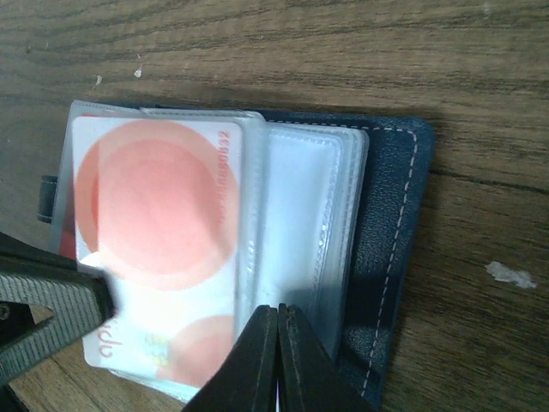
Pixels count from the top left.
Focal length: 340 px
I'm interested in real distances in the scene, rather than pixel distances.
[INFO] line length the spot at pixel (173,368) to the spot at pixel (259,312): 5 cm
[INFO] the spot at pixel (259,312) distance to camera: 9 cm
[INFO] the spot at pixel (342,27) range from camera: 10 cm
